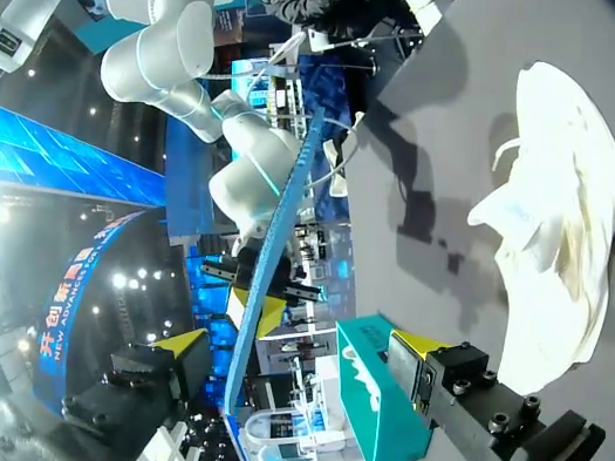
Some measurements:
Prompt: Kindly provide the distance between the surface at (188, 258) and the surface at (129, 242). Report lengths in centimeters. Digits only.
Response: 155.0

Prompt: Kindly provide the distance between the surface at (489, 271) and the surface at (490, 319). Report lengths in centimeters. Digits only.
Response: 7.0

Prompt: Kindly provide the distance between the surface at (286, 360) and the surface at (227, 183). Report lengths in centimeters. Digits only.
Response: 623.6

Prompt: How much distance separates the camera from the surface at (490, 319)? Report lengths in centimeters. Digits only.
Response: 26.4

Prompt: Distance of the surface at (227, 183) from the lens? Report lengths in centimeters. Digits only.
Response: 38.8

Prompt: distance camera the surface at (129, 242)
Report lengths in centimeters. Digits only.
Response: 422.7

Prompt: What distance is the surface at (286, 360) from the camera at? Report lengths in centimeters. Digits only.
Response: 563.5

